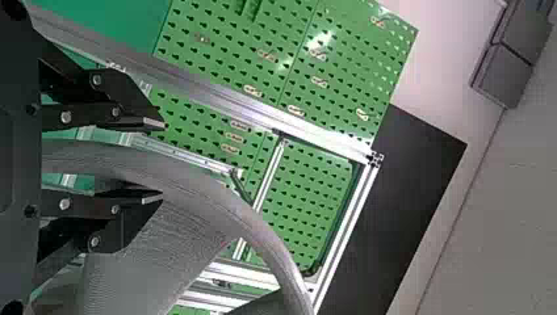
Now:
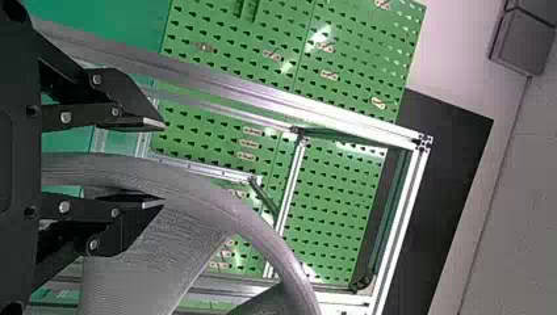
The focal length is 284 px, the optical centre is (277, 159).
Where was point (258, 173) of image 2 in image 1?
[239, 167]
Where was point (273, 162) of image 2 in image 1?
[256, 157]
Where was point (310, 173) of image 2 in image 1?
[289, 173]
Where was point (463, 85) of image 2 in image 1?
[443, 108]
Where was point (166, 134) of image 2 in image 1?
hidden
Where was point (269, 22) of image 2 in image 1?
[268, 24]
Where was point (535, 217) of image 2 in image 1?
[491, 238]
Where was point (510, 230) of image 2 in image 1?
[469, 248]
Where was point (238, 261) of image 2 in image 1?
hidden
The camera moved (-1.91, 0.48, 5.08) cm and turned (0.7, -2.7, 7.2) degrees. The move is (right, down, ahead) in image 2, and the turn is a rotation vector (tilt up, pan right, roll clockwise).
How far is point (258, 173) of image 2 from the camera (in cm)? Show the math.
Match in image 1: (239, 167)
Lens distortion: small
Without the rotation = (239, 167) rotated by (-0.7, 2.7, -7.2) degrees = (254, 174)
Shift in x = 254 - 258 = -4 px, too small to triangulate
Depth ≈ 112.2 cm
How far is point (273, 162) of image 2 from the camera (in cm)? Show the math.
Match in image 1: (256, 157)
Lens distortion: small
Without the rotation = (256, 157) rotated by (-0.7, 2.7, -7.2) degrees = (270, 162)
Shift in x = 270 - 273 = -3 px, too small to triangulate
Depth ≈ 113.8 cm
